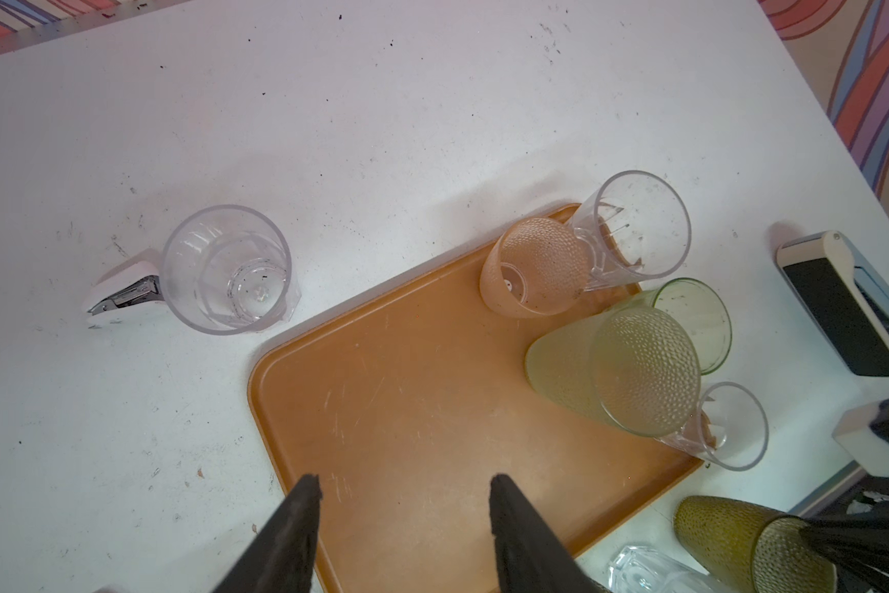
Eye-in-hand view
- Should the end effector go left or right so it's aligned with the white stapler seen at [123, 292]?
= left
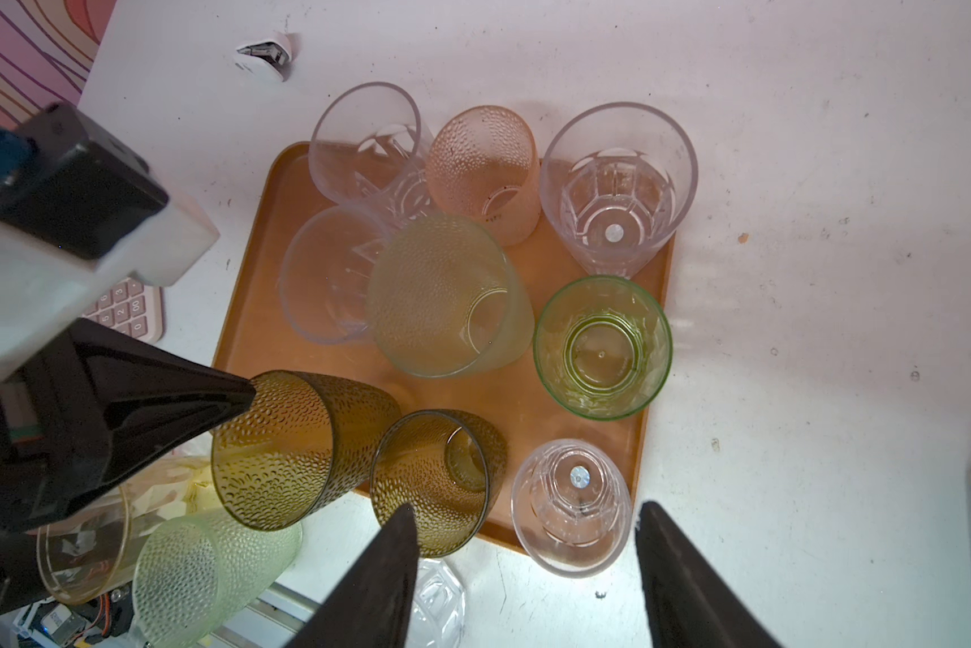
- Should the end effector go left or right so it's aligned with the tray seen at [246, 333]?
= left
